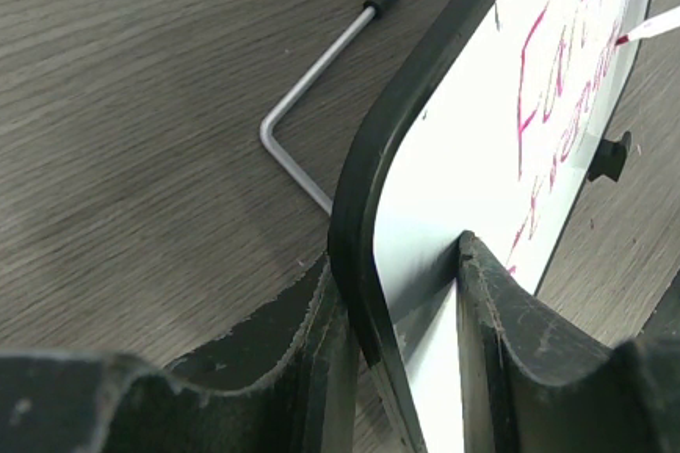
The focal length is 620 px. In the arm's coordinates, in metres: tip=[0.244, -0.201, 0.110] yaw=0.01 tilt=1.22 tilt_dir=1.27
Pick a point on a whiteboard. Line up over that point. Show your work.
Whiteboard: at (478, 138)
Where the gripper would land: (233, 272)
Gap right in the image ≈ -0.001 m
Gap up in the image ≈ 0.022 m
Image right, in the arm's axes = (cos(yaw), sin(yaw)) = (cos(0.01), sin(0.01)) = (1.000, 0.010)
Image up, in the arm's axes = (-sin(yaw), cos(yaw)) = (-0.010, 1.000)
Move = gap right · image right + gap up · image up = -0.001 · (1.000, 0.010) + 0.022 · (-0.010, 1.000) = (-0.001, 0.022) m
Goal = tip + move = (0.244, -0.201) + (-0.001, 0.022) = (0.243, -0.179) m
Length of the move = √((-0.001)² + 0.022²) = 0.022 m
Lined up to begin with (within 0.02 m)? 0.022 ≥ 0.02, so no
